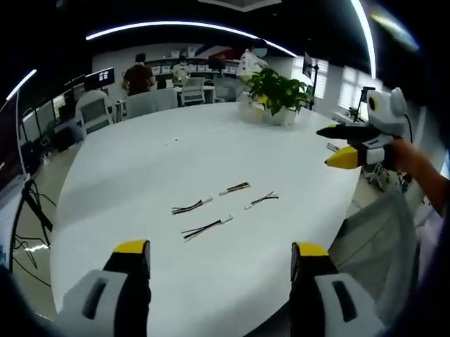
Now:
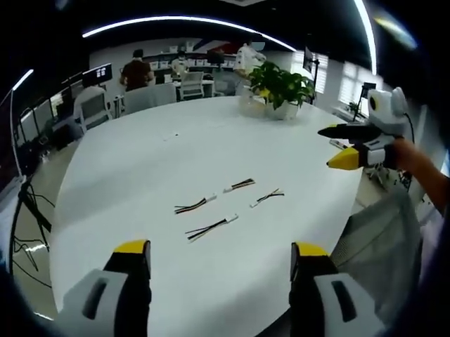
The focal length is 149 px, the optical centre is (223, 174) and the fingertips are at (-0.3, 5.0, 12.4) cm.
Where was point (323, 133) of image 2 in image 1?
[322, 133]
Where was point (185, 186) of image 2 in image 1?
[183, 189]
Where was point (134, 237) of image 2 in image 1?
[134, 237]
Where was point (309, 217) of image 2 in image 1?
[304, 219]
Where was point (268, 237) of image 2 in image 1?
[263, 238]
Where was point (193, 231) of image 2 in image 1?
[189, 231]
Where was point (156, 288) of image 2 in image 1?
[155, 289]
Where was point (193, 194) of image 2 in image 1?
[190, 196]
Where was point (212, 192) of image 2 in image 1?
[208, 194]
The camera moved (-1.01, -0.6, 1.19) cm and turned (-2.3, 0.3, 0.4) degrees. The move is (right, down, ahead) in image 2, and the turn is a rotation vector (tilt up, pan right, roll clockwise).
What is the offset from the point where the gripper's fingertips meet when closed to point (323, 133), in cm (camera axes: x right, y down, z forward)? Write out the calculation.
Match in image 1: (322, 133)
Lens distortion: too large to triangulate
Depth by eye ≈ 22.6 cm
Right of the camera ≈ 18.8 cm
Down from the camera ≈ -7.8 cm
Offset = (right, down, depth) − fingertips = (18.8, -7.8, 22.6) − (-0.3, 5.0, 12.4) = (19.1, -12.8, 10.2) cm
Would the fingertips close on that exact spot? no
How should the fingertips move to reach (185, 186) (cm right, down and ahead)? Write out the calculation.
Match in image 1: (183, 189)
Lens distortion: small
With the camera's turn undone = (183, 189) rotated by (2.3, -0.3, -0.4) degrees = (182, 183)
Shift in x = 182 − 185 = -3 px, too small to triangulate
Depth by eye ≈ 33.3 cm
Right of the camera ≈ -8.9 cm
Down from the camera ≈ 2.8 cm
Offset = (right, down, depth) − fingertips = (-8.9, 2.8, 33.3) − (-0.3, 5.0, 12.4) = (-8.6, -2.2, 20.9) cm
Would the fingertips close on that exact spot? no
